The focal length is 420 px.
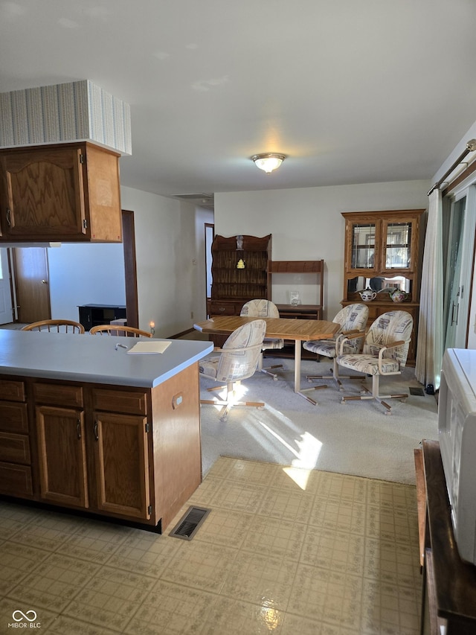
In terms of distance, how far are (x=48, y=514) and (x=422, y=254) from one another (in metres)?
5.12

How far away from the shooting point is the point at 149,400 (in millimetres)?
1982

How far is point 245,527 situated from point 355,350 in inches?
111

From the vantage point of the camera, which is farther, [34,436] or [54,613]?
[34,436]

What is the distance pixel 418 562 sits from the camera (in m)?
1.97

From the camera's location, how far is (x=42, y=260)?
8.27 metres

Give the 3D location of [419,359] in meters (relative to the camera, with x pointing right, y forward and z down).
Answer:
(2.02, 4.68, 0.46)

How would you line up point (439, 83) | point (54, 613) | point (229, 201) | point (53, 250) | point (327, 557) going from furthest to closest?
point (53, 250) > point (229, 201) > point (439, 83) > point (327, 557) > point (54, 613)

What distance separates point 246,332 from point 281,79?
186cm

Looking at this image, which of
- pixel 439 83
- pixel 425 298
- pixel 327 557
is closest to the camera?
pixel 327 557

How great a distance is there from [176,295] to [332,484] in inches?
206

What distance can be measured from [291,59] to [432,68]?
0.76 m

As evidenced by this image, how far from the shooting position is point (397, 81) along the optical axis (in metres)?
2.36

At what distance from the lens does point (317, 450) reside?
310cm

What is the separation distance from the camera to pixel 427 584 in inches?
52.9

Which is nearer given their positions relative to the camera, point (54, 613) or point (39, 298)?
point (54, 613)

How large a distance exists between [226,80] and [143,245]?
4.24 metres

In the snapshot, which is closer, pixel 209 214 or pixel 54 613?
pixel 54 613

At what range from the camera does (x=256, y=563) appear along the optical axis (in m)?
1.98

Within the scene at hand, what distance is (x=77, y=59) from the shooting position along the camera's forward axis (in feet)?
6.91

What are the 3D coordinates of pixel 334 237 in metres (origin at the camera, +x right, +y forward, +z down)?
(1.37, 6.00, -1.15)

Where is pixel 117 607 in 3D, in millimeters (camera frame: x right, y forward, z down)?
(-498, 1732, 1191)

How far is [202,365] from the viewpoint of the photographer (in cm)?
376
